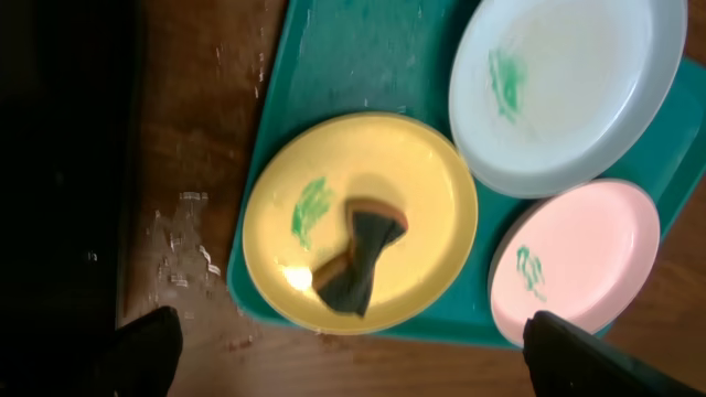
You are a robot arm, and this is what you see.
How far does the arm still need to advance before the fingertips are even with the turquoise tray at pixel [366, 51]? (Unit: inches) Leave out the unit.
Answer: 7.8
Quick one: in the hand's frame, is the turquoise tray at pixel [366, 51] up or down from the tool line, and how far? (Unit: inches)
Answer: 2.2 up
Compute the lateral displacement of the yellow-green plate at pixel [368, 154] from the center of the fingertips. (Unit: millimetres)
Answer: 11 right
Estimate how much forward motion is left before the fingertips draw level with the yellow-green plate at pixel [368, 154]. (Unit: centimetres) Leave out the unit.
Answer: 18.9
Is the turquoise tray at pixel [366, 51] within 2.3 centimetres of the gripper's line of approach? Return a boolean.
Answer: false
